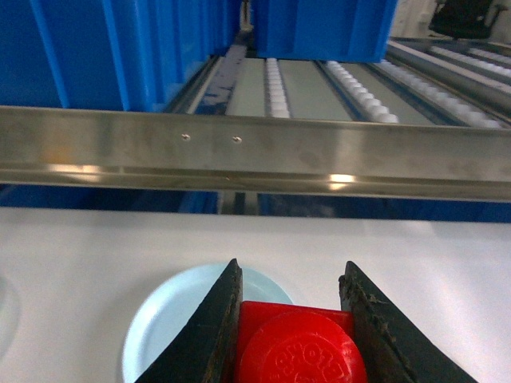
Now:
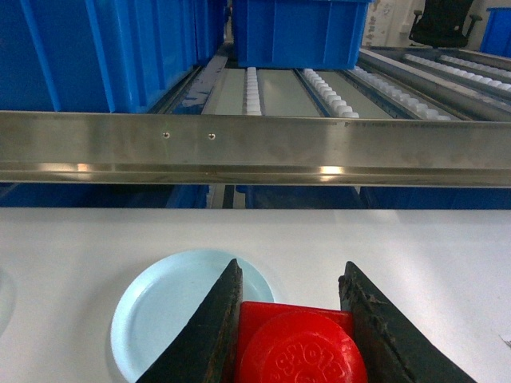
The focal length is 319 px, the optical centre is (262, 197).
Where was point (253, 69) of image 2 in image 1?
[273, 59]
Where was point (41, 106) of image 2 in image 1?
[47, 102]
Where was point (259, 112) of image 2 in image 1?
[286, 112]
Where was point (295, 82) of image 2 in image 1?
[318, 76]
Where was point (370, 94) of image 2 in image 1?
[400, 91]
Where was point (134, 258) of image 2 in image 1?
[147, 270]
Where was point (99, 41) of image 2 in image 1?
[113, 30]
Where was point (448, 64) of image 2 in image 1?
[479, 58]
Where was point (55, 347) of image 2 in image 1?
[60, 372]
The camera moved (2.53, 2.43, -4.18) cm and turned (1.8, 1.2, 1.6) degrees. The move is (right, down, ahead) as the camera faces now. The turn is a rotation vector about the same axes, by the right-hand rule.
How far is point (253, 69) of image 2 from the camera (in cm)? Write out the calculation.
Same point in image 1: (273, 59)
Lens distortion: small
Without the rotation = (273, 59) rotated by (-1.8, -1.2, -1.6) degrees = (263, 71)
Disparity in x = 263 - 253 = 10 px
Pixels from centre = 263 - 262 = 1 px
Depth = (focal length × move right - pixels from centre × move ahead) / disparity = (319 × 2.53 - 1 × (-4.18)) / 10 = (807.07 - (-4.18)) / 10 = 811.25 / 10 = 81.1 cm
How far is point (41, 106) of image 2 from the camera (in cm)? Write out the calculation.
Same point in image 1: (47, 102)
Lens distortion: small
Without the rotation = (47, 102) rotated by (-1.8, -1.2, -1.6) degrees = (37, 118)
Disparity in y = 118 - 106 = 12 px
Pixels from centre = 118 - 197 = -79 px
Depth = (focal length × move down - pixels from centre × move ahead) / disparity = (319 × 2.43 - (-79) × (-4.18)) / 12 = (775.17 - 330.22) / 12 = 444.95 / 12 = 37.1 cm
